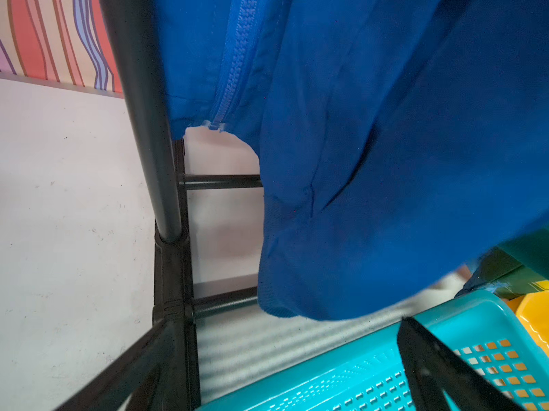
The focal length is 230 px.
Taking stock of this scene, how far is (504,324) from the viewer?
23.6 cm

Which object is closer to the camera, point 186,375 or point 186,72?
point 186,72

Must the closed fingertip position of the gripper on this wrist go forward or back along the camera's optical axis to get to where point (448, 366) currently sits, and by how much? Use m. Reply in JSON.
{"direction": "back", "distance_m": 0.031}

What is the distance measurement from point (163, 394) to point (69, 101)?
458 mm

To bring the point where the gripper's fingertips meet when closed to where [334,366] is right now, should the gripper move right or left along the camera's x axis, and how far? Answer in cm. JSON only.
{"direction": "right", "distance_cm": 3.9}

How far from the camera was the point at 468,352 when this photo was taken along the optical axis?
0.274m

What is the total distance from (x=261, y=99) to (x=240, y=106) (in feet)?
0.048

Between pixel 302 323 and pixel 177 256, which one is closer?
pixel 177 256

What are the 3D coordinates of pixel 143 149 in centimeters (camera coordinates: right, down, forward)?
(-8.9, -3.6, 16.2)

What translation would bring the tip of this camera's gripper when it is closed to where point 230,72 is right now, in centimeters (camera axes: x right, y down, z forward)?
(-3.0, -12.0, 3.6)

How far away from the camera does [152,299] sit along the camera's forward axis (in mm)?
257

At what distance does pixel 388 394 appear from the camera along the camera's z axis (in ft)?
0.846

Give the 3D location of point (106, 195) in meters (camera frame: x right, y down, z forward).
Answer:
(-0.215, -0.013, 0.309)

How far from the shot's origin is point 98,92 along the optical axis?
422mm

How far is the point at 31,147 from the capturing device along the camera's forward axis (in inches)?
12.51

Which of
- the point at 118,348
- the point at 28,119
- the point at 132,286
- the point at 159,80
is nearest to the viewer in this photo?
the point at 159,80

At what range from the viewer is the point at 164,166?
17.5 cm

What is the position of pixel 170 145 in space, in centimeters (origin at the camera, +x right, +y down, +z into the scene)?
(-7.4, -4.0, 16.8)

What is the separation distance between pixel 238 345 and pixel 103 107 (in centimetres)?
40.3

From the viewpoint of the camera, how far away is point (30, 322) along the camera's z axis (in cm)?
22.2

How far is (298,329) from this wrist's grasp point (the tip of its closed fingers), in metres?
0.201

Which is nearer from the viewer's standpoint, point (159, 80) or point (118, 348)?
point (159, 80)

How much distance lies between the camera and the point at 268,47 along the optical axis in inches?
4.91

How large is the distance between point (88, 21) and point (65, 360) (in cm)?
42.3

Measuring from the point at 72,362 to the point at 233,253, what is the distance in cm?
17.1

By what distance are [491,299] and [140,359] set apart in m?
0.316

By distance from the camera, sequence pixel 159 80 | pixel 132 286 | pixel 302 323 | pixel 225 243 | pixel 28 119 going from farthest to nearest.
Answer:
pixel 28 119 → pixel 225 243 → pixel 302 323 → pixel 132 286 → pixel 159 80
